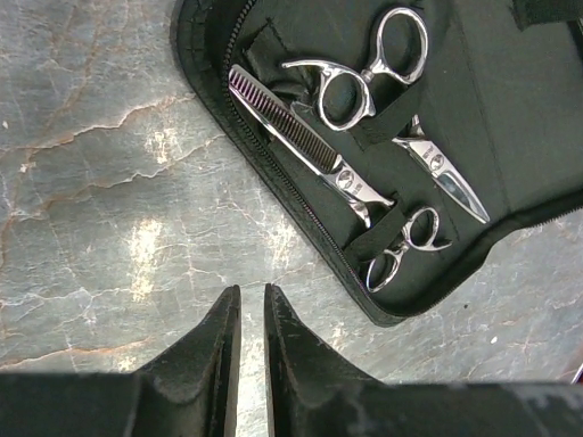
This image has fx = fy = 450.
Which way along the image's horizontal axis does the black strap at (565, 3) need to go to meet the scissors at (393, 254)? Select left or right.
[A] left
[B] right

[A]

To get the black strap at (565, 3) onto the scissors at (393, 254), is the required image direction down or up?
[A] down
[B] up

[A]

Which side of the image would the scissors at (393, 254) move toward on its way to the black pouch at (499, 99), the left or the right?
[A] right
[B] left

[A]

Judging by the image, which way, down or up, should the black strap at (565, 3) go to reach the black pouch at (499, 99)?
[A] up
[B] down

[B]

